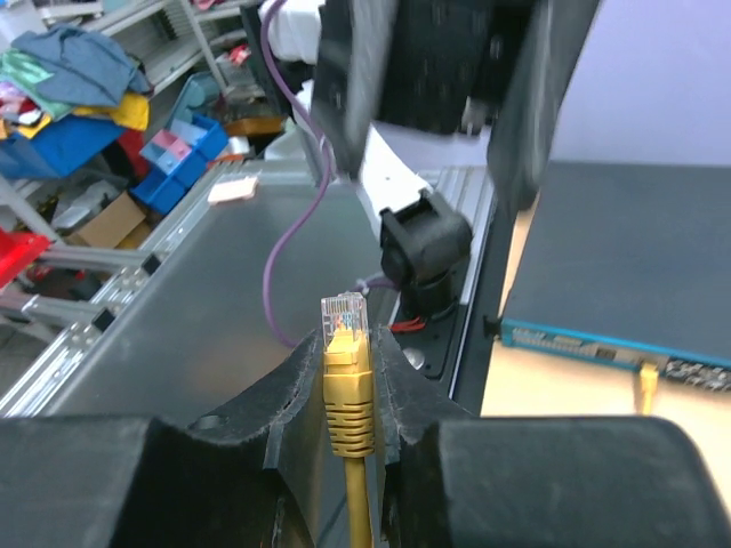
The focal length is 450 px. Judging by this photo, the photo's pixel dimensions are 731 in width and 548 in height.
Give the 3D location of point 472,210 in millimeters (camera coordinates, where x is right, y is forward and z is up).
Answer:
(149, 644, 95)

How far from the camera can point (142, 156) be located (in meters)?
1.93

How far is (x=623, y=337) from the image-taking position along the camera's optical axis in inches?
15.96

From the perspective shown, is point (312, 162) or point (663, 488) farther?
point (312, 162)

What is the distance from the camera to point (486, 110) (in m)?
0.18

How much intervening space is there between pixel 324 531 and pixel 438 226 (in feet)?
0.95

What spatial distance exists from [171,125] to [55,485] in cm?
223.8

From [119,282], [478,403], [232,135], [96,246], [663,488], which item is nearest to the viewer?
[663,488]

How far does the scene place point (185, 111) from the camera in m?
2.02

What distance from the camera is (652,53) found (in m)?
0.53

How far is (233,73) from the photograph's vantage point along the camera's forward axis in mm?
2221

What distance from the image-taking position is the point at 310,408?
86mm

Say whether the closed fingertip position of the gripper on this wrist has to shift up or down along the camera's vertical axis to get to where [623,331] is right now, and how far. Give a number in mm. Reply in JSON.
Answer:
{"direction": "down", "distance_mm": 31}

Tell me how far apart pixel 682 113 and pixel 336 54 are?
586 mm

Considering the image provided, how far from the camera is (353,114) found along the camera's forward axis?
116mm

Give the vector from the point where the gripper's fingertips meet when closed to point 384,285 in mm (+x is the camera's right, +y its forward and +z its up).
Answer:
(27, 437, 8)

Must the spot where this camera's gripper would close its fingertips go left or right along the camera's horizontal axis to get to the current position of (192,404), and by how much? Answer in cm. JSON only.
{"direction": "left", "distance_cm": 20.0}

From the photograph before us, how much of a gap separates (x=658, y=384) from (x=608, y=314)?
76mm

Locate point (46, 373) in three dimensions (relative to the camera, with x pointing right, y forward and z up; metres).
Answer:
(-0.445, 0.618, -0.134)

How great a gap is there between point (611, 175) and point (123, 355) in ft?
2.24

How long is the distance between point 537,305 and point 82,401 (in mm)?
565

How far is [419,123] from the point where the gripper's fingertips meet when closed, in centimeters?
9.2

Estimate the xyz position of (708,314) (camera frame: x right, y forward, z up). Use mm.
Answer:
(305, 400, -33)

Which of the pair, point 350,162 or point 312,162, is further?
point 312,162

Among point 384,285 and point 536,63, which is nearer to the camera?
point 536,63

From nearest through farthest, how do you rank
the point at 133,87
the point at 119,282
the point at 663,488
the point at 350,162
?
the point at 663,488 → the point at 350,162 → the point at 119,282 → the point at 133,87

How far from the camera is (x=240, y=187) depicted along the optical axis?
2.734ft
